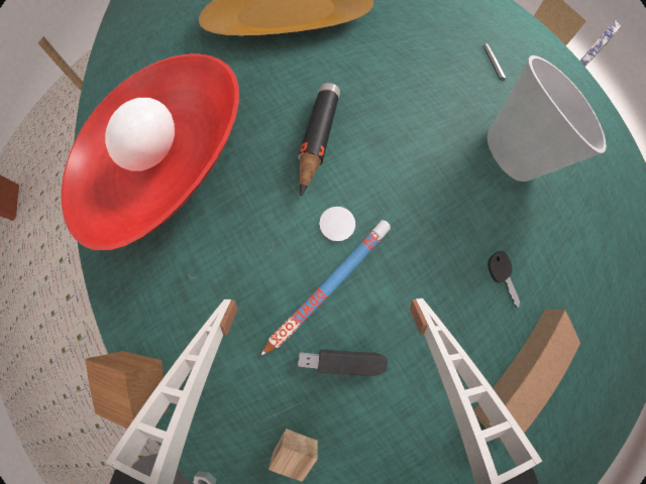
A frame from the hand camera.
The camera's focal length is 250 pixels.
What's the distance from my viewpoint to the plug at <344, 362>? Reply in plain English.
The camera is 13.2 centimeters from the plug at <344, 362>.
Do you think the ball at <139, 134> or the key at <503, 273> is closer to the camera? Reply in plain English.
The ball is closer to the camera.
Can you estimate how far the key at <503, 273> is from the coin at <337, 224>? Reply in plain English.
About 13.1 centimeters, straight-line.
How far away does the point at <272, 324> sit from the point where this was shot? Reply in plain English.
Its depth is about 14.6 centimeters.
